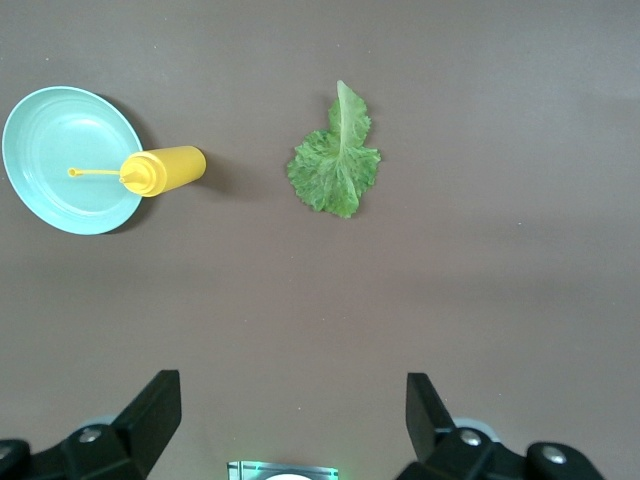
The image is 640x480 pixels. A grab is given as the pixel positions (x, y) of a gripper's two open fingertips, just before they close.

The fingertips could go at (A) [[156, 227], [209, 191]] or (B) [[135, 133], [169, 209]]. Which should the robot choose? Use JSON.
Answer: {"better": "B", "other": "misses"}

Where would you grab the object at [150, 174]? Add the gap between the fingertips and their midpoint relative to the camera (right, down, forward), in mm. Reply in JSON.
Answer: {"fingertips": [[141, 141], [161, 203]], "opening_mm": 69, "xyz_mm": [-186, -75, 419]}

